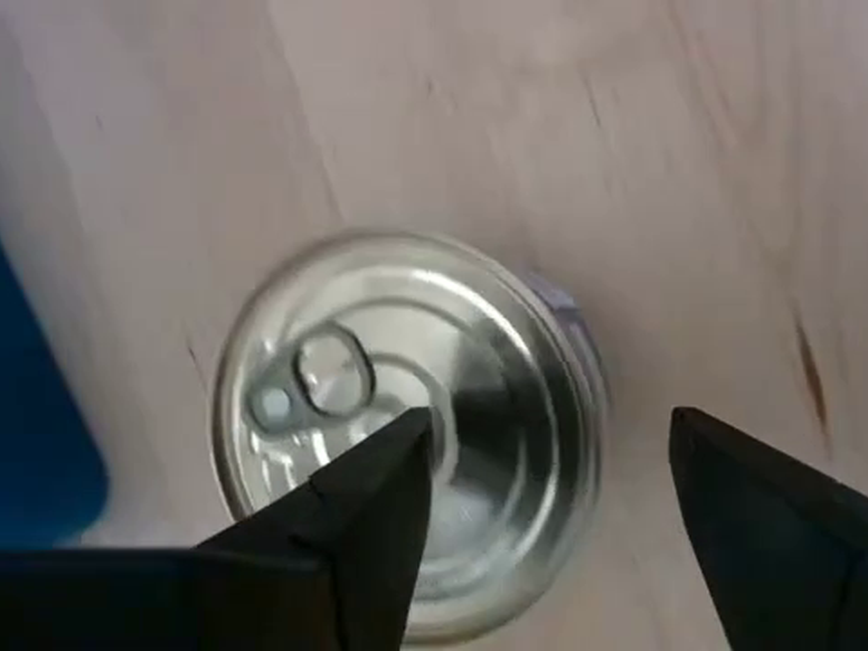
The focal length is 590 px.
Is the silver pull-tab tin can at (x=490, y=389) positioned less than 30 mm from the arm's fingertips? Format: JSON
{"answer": true}
